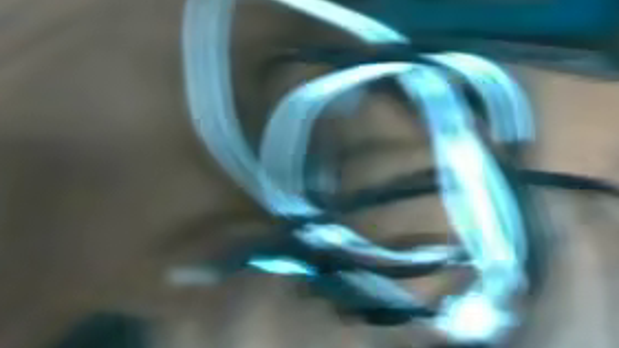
Which one's nearer, the surface at (150, 120) or the surface at (578, 36)? The surface at (578, 36) is nearer the lens.
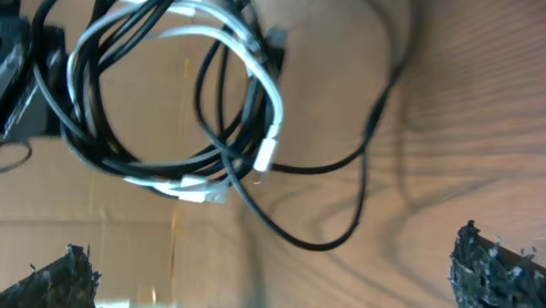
Which one's nearer, the surface at (364, 68) or the surface at (425, 101)? The surface at (425, 101) is nearer the lens.
